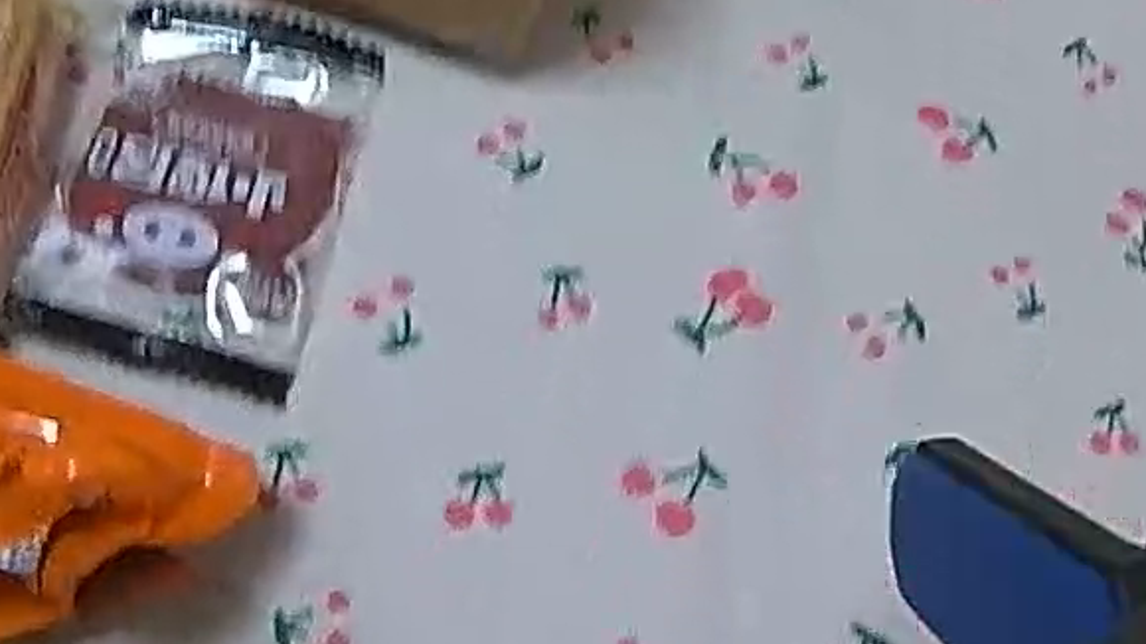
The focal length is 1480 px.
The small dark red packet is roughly 4.7cm across.
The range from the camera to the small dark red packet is 24.1cm.
